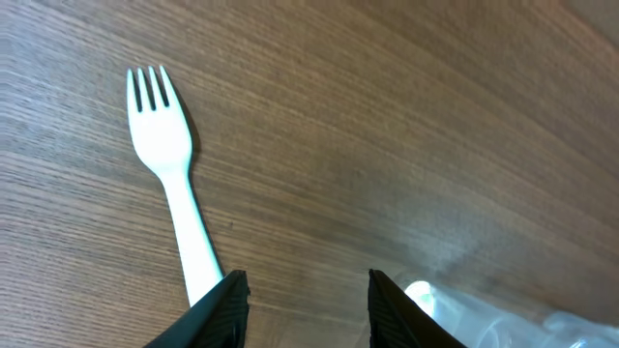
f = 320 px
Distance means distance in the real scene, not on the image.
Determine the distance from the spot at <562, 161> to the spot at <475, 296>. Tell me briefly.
About 0.134 m, straight-line.
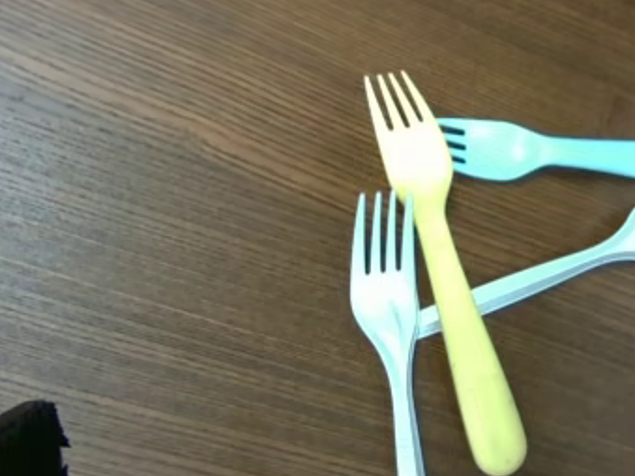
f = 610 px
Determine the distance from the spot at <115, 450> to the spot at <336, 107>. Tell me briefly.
About 0.150 m, straight-line.
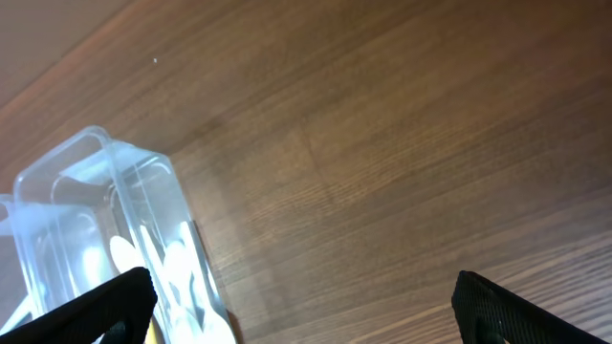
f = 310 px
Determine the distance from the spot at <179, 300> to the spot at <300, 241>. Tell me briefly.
About 0.163 m, straight-line.
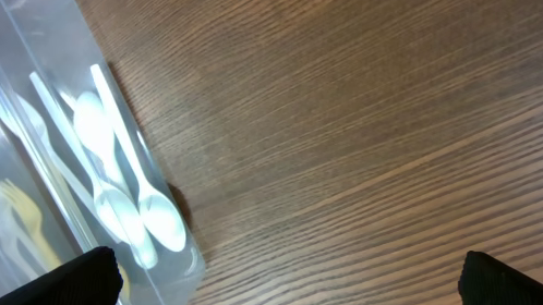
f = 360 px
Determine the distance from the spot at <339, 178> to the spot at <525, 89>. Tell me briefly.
About 0.130 m, straight-line.
